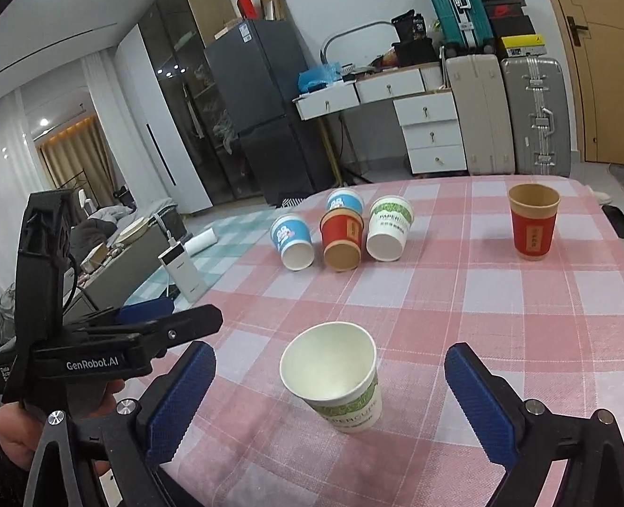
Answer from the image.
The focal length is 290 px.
Measured in 3D, the distance from the red cup at (532, 229) to the pink checked counter at (529, 328) is 0.127 metres.
In camera coordinates, the pink checked counter at (529, 328) has a depth of 0.230 metres.
From where the picture was taken, the spot at (330, 244) is about 0.418 metres away.
From the lens, the red cup at (532, 229) is about 0.278 metres away.
Comparing the spot at (95, 273) and the pink checked cloth at (482, 319), the more distant object is the spot at (95, 273).
Seen from the camera, the spot at (520, 214) lies at a depth of 0.282 metres.
